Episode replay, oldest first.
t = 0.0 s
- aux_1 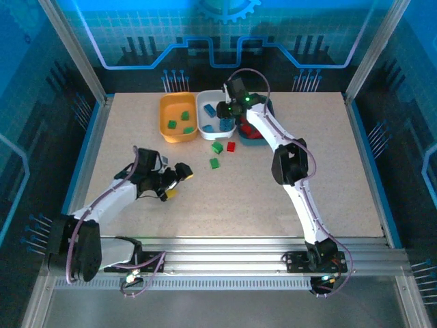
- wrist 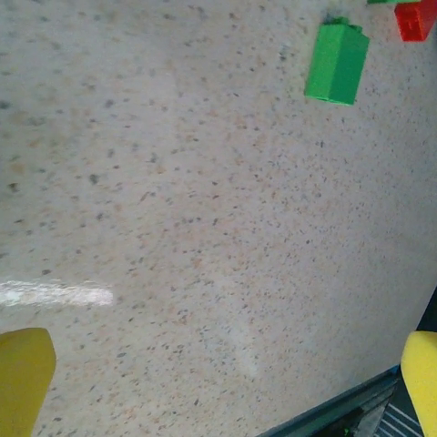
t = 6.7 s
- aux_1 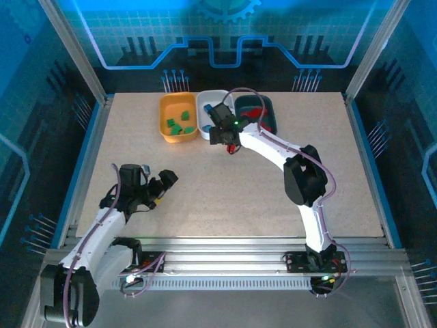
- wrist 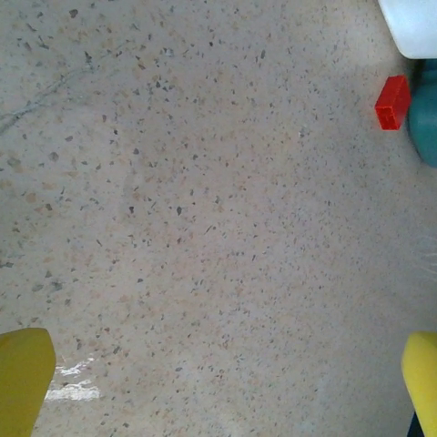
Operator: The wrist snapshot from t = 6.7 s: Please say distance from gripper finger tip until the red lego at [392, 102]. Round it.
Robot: 0.30 metres
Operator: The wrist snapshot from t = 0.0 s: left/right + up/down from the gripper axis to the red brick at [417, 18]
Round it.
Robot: 0.13 metres right / 0.09 metres up
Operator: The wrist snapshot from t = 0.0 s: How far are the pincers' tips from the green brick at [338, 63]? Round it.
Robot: 0.17 metres
